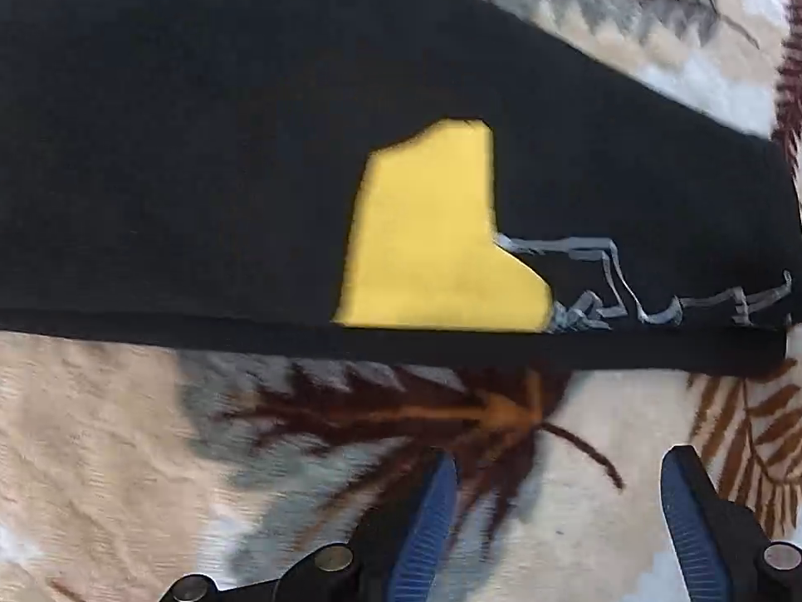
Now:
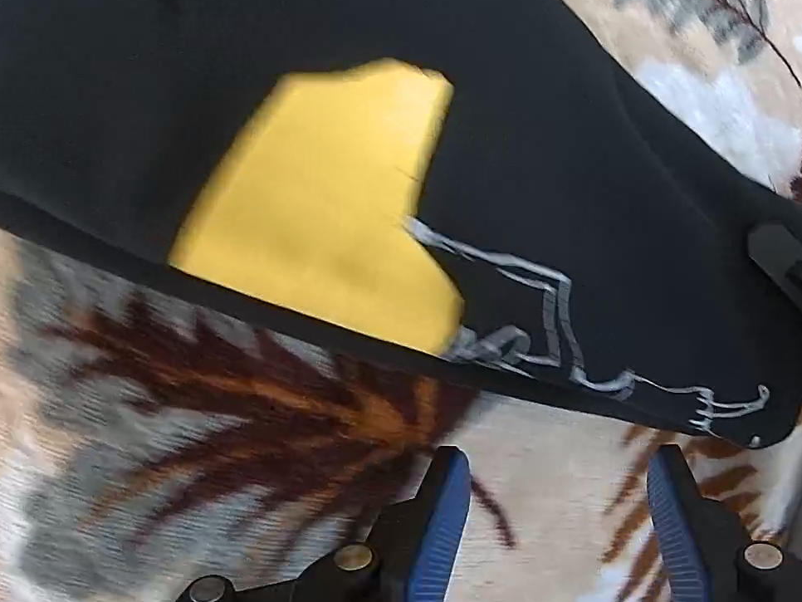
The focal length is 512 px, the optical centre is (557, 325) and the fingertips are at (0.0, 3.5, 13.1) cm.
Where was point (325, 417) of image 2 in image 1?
[461, 420]
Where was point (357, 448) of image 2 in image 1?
[492, 438]
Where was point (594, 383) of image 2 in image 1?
[654, 316]
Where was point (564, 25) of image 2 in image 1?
[564, 56]
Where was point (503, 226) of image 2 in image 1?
[559, 218]
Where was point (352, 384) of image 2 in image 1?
[476, 389]
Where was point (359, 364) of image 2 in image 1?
[478, 372]
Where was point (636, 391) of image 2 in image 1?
[684, 315]
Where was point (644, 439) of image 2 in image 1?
[704, 378]
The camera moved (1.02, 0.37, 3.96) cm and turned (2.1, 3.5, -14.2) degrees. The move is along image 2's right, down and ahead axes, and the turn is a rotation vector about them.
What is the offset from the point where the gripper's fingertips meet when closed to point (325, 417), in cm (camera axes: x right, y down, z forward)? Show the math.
Same point in image 1: (461, 420)
Lens distortion: too large to triangulate
Depth ≈ 11.3 cm
Right of the camera ≈ -5.6 cm
Down from the camera ≈ 2.2 cm
Offset = (right, down, depth) − fingertips = (-5.6, 2.2, 11.3) − (0.0, 3.5, 13.1) = (-5.6, -1.3, -1.8) cm
Would the fingertips close on that exact spot? no
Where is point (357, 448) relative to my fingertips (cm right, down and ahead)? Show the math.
Same point in image 1: (492, 438)
Lens distortion: too large to triangulate
Depth ≈ 11.8 cm
Right of the camera ≈ -5.0 cm
Down from the camera ≈ 3.1 cm
Offset = (right, down, depth) − fingertips = (-5.0, 3.1, 11.8) − (0.0, 3.5, 13.1) = (-5.0, -0.4, -1.3) cm
Would the fingertips close on that exact spot? maybe
